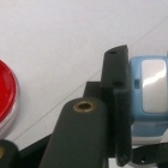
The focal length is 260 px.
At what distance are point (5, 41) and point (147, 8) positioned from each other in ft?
0.614

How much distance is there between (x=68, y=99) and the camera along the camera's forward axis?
21.6cm

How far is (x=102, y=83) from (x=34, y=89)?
13.5 cm

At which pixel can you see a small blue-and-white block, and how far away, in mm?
[150, 94], 95 mm

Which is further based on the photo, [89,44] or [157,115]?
[89,44]

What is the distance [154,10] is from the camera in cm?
33.8

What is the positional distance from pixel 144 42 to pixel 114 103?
220mm

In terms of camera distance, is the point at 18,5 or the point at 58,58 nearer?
the point at 58,58

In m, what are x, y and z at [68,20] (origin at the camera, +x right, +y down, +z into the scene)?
(-0.014, -0.065, 0.280)

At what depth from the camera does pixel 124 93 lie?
83 millimetres

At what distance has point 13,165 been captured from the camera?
0.064 metres

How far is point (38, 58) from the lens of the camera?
9.35 inches

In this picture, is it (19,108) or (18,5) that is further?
(18,5)

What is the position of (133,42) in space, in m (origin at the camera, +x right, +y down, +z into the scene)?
(0.055, -0.046, 0.284)

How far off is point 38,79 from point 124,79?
14.3cm

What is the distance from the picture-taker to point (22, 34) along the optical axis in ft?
0.823

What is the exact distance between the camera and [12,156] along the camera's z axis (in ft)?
0.211

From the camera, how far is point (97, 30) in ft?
0.925
